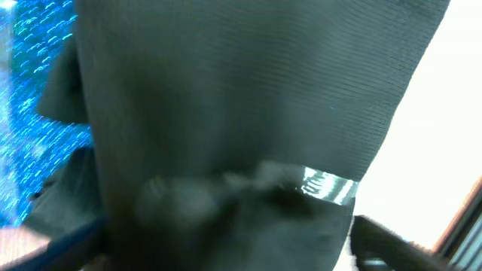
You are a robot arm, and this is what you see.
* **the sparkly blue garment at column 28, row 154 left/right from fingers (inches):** 5.8 to the left
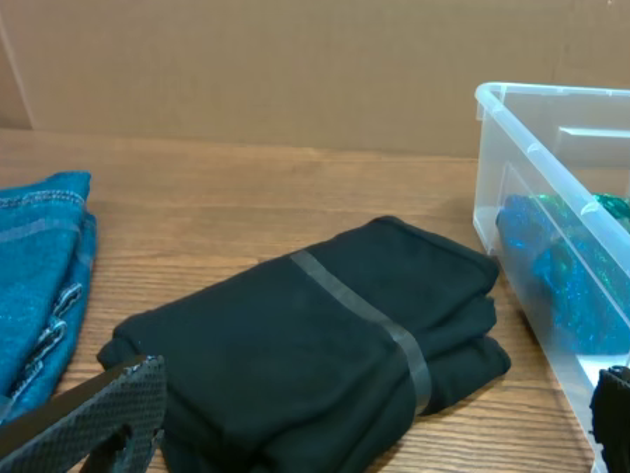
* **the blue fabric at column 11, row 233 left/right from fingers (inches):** 10.5 to the left
